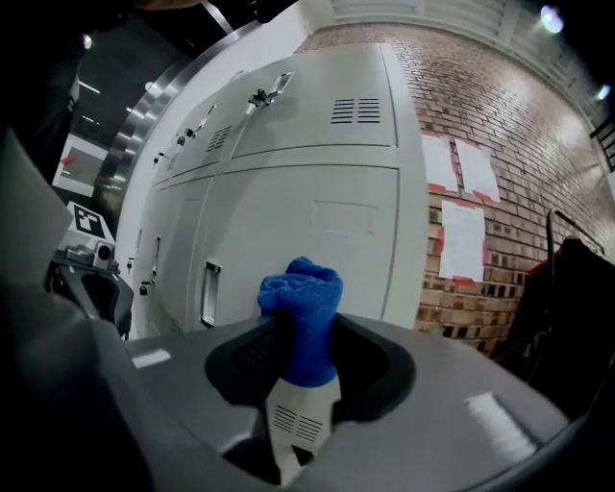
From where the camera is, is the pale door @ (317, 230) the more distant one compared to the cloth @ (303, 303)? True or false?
true
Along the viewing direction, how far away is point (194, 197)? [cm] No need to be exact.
24
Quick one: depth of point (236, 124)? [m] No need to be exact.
0.24
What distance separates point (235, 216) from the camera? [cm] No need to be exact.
19
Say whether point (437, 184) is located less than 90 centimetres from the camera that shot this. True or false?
true
